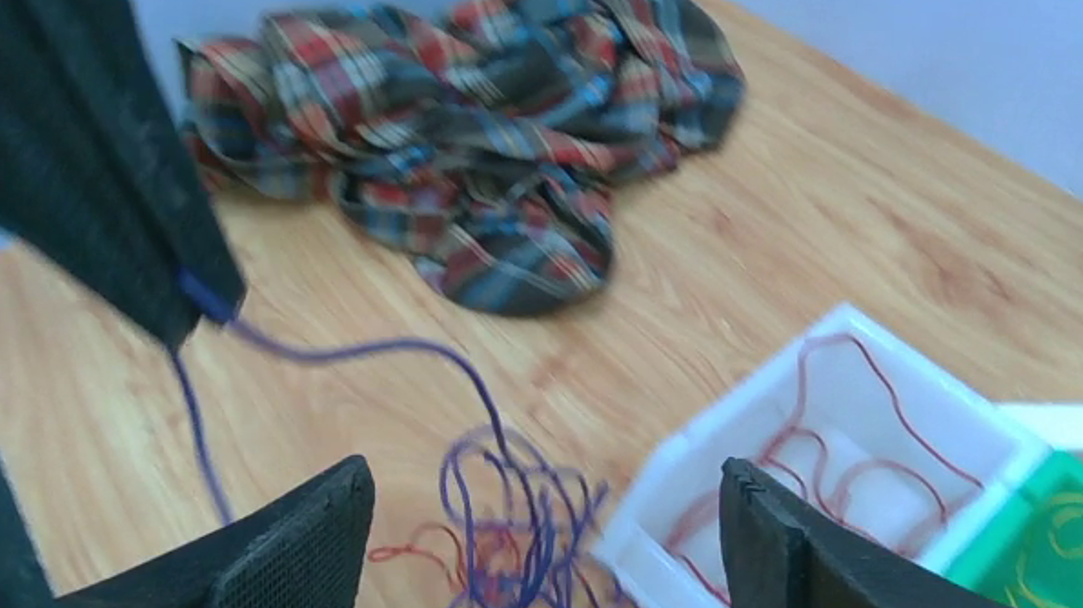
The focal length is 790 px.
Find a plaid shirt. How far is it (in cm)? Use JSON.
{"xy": [465, 124], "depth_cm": 51.4}
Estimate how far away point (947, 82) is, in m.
0.634
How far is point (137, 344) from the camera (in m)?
0.488
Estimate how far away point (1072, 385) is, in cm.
48.0
